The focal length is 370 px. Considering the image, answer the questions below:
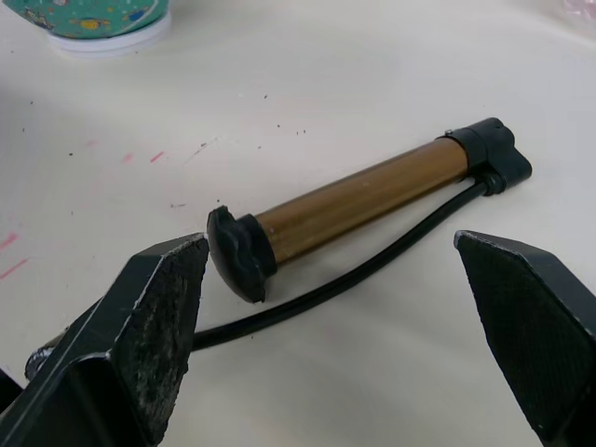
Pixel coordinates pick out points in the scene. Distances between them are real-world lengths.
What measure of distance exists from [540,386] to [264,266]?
11.4 centimetres

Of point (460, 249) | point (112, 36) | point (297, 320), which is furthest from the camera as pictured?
point (112, 36)

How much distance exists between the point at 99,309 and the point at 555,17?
1.467ft

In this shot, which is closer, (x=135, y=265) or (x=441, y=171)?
(x=135, y=265)

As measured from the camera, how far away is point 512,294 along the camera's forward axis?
0.076 m

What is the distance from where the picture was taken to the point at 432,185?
196 millimetres

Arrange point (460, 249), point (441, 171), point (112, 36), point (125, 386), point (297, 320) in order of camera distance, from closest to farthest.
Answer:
point (125, 386) < point (460, 249) < point (297, 320) < point (441, 171) < point (112, 36)

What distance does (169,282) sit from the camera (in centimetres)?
7.4

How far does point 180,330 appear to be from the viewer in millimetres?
78

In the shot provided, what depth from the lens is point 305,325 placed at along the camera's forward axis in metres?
0.159

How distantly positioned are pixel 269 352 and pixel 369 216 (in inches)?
3.23

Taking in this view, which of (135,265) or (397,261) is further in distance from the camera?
(397,261)

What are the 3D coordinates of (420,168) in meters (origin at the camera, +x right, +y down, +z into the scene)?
(0.066, -0.028, 0.193)

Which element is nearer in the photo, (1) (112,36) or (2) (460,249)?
(2) (460,249)

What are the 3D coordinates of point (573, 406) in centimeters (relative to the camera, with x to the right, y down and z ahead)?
(4.7, 3.2, 6.0)

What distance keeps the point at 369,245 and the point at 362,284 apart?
0.024 meters

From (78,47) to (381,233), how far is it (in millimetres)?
323

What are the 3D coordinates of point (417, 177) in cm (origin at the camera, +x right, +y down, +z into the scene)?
(6.4, -2.3, 19.2)

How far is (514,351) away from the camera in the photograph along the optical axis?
0.076 m

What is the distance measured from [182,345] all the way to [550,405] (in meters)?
0.074

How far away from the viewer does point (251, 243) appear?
0.162m

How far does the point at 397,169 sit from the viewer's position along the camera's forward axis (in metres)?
0.191

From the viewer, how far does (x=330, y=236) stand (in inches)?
7.02
